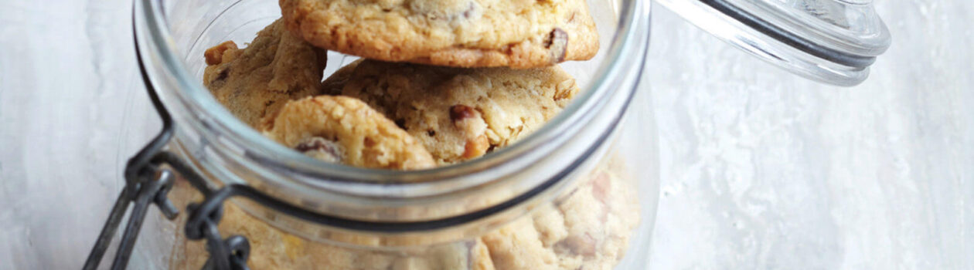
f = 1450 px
- What's the distance from my viewpoint to the cookie seen at [457, 103]? Reply in plain English.
- Roughly 12 inches from the viewpoint.
